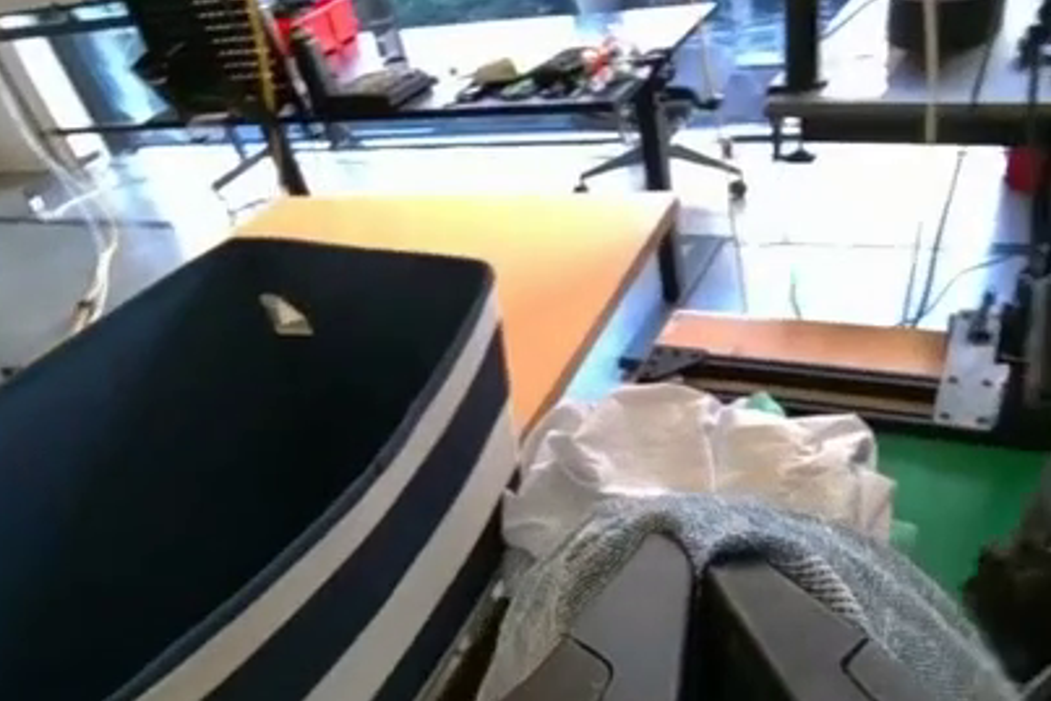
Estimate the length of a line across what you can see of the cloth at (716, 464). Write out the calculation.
Real span ≈ 27.4 cm
Edge pixels: (522, 475), (871, 456)
Span in the image = √((871 − 522)² + (475 − 456)²) = 350 px
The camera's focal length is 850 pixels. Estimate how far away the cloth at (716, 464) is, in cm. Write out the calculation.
Distance from the camera = focal length × real span ÷ span in the image = 850 × 27.4 ÷ 350 = 66.5 cm
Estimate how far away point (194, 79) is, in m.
2.125
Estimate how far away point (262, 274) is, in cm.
66.2
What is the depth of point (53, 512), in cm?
56.3
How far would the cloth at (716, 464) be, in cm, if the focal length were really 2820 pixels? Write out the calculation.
Distance from the camera = focal length × real span ÷ span in the image = 2820 × 27.4 ÷ 350 = 220.8 cm
